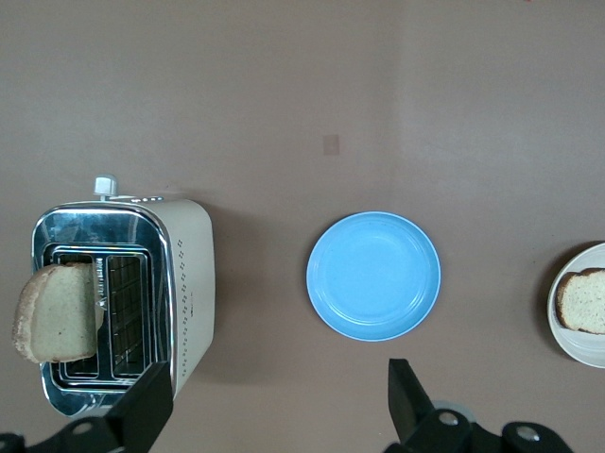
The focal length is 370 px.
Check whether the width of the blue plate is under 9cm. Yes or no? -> no
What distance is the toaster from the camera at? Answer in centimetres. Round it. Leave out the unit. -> 38
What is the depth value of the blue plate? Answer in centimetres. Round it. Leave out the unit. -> 56
